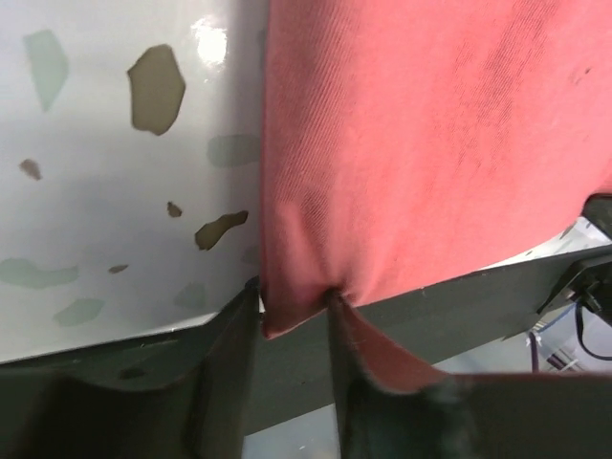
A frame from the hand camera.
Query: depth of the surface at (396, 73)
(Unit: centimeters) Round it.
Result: 9 cm
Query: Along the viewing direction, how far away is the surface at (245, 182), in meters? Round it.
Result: 0.11 m
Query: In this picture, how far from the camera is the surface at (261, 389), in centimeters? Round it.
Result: 20 cm
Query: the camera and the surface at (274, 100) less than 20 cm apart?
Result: yes
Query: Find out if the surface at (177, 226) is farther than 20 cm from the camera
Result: no
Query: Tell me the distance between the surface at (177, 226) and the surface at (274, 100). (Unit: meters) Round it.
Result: 0.05 m
